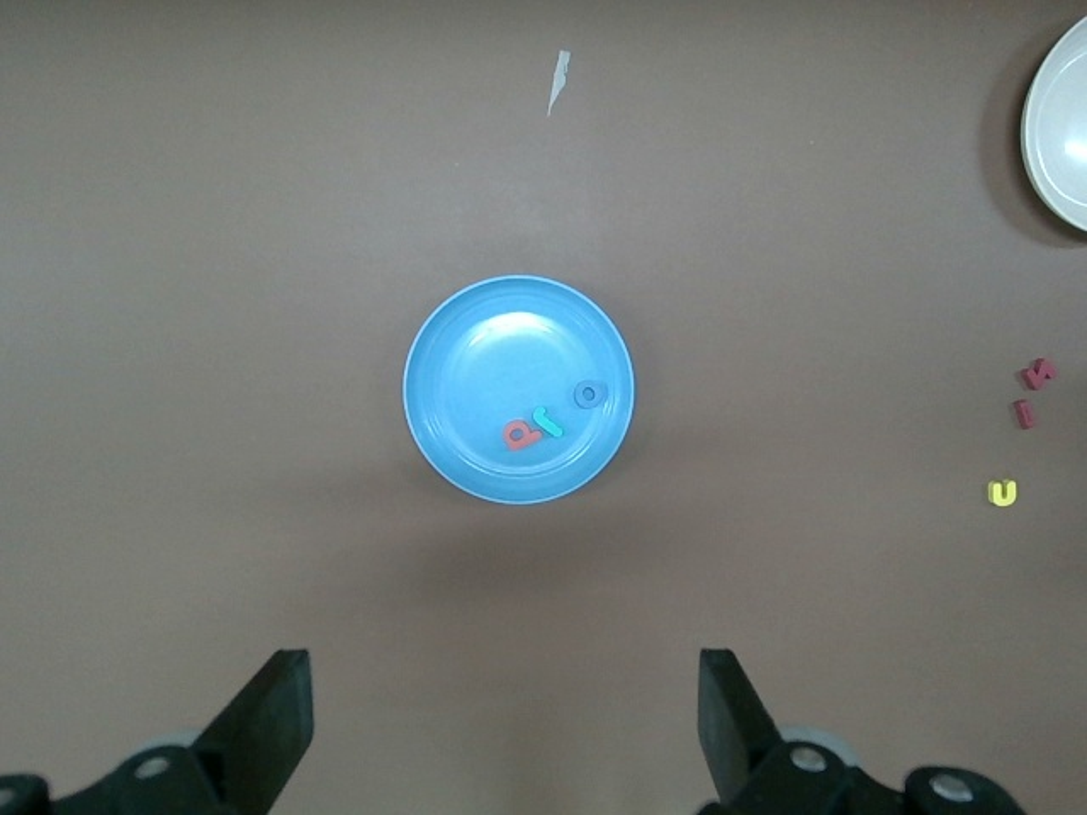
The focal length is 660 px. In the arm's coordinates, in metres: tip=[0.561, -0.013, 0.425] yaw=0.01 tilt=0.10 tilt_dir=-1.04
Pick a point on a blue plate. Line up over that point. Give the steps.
Blue plate: at (518, 372)
Going straight down, the gripper lands at: (514, 402)
Offset right in the image ≈ 0.004 m
Offset up in the image ≈ 0.027 m
Image right, in the arm's axes = (cos(yaw), sin(yaw)) = (cos(0.01), sin(0.01)) = (1.000, 0.010)
Image up, in the arm's axes = (-sin(yaw), cos(yaw)) = (-0.010, 1.000)
Move = offset right × image right + offset up × image up = 0.004 × (1.000, 0.010) + 0.027 × (-0.010, 1.000) = (0.004, 0.027) m
Goal = tip + move = (0.561, -0.013) + (0.004, 0.027) = (0.565, 0.014) m
Distance to move = √(0.004² + 0.027²) = 0.027 m
Lined up already (within 0.02 m)? 0.027 ≥ 0.02, so no
